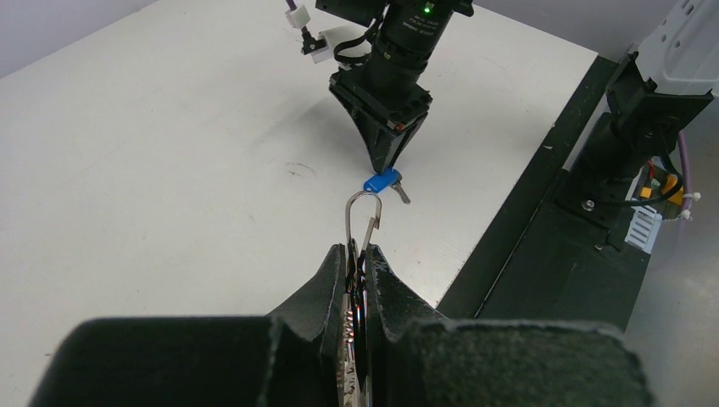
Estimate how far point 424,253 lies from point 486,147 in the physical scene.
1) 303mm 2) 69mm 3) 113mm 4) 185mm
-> 4) 185mm
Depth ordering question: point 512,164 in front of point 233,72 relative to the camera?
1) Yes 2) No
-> 1) Yes
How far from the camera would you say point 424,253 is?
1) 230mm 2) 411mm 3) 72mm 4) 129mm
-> 2) 411mm
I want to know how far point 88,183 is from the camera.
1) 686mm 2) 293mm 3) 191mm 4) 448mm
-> 4) 448mm
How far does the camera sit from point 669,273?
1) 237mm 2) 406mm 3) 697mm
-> 2) 406mm
